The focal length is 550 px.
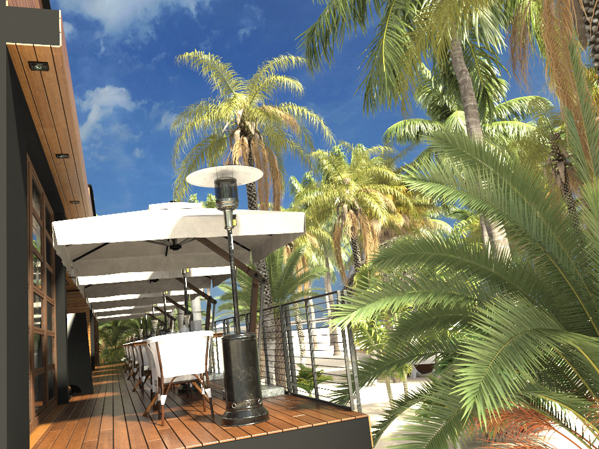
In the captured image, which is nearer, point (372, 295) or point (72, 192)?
point (372, 295)

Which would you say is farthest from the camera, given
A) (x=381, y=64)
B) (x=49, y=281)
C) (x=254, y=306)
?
(x=381, y=64)

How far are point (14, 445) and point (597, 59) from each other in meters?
7.63

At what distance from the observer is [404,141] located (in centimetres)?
3180

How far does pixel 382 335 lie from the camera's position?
1384cm

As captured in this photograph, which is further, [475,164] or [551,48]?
[551,48]

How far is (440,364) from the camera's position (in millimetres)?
10742

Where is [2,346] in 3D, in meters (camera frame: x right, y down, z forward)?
(-1.94, 0.80, 3.57)

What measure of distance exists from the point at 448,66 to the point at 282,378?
12794 millimetres

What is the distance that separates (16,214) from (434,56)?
543 inches

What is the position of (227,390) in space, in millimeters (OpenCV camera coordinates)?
(-591, 1375, 4529)

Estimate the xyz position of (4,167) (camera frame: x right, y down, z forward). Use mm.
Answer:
(-2054, -394, 3798)

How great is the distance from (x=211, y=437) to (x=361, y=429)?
1.14 m

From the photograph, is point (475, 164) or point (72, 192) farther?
point (72, 192)

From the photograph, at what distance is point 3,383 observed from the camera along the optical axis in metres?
3.53

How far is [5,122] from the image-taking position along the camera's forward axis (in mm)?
3864

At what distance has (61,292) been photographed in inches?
325

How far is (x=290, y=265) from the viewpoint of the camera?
69.2 feet

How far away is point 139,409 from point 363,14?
40.4 feet

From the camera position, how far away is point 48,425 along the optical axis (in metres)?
5.78

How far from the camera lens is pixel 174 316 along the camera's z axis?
3578 centimetres

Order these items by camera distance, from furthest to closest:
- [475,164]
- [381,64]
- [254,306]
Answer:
[381,64] > [254,306] > [475,164]

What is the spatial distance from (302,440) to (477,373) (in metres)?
1.57
